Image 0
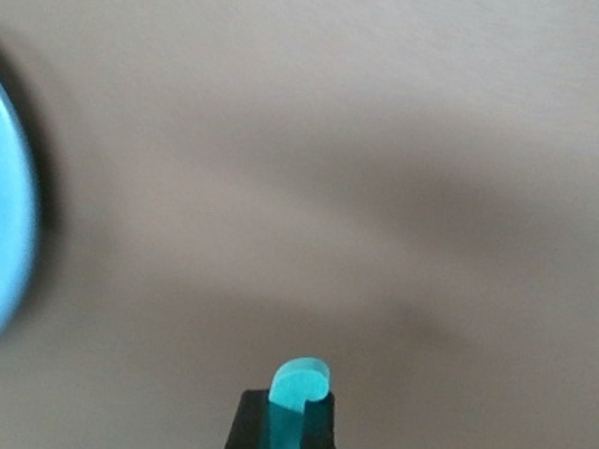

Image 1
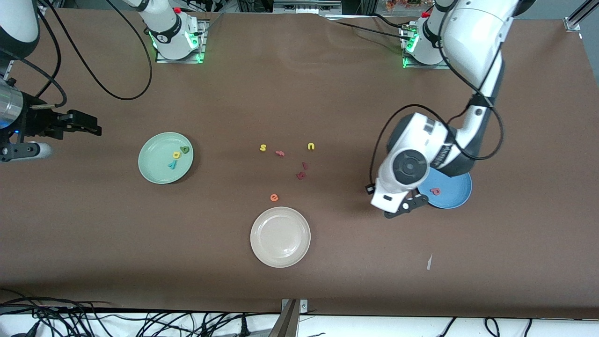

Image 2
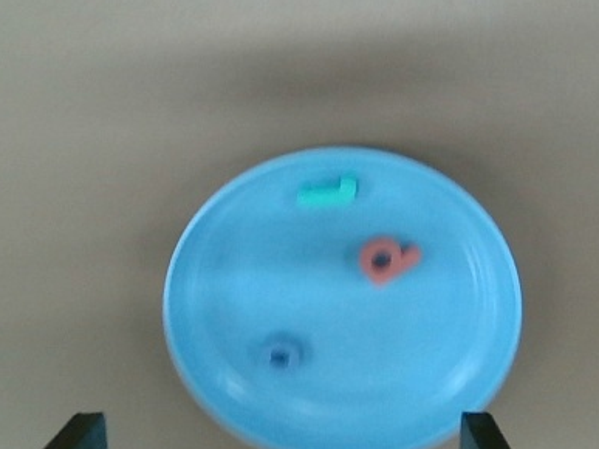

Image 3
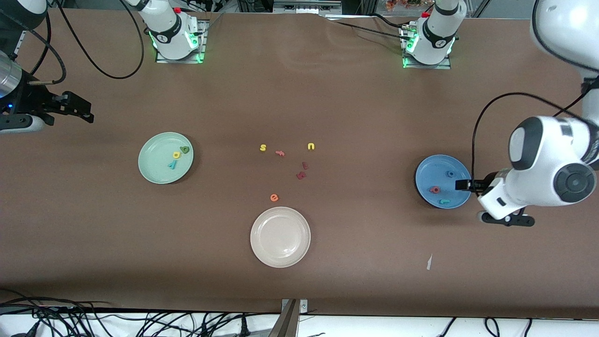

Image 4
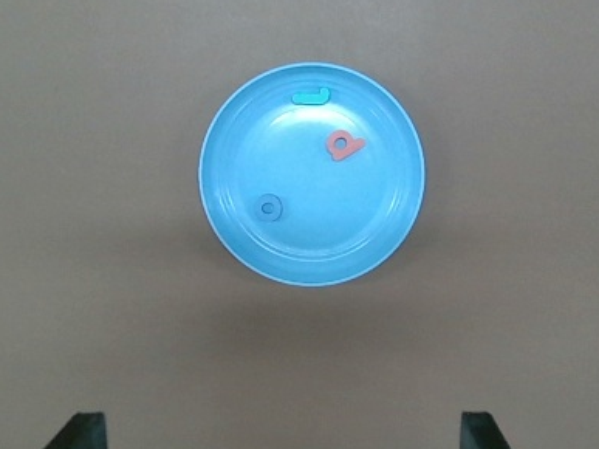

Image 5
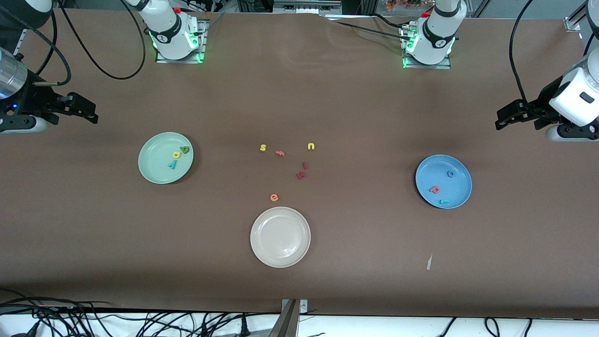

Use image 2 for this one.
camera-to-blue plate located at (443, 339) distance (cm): 35.6
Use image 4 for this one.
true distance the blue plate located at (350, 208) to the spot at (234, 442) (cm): 25.5
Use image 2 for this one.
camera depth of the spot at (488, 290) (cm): 33.5
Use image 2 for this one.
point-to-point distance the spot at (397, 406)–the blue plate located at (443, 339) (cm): 5.3
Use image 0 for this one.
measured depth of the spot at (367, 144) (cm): 26.1
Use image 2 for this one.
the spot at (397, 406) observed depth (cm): 37.1
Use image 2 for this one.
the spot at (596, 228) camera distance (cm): 33.3
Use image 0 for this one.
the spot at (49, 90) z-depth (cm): 28.2
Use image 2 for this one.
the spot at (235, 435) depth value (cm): 39.8
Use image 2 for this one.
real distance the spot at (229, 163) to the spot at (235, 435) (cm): 18.3
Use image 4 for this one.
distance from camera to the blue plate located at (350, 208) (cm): 54.6
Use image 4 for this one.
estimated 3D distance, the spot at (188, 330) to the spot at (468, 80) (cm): 34.7
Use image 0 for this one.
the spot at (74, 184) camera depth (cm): 29.2
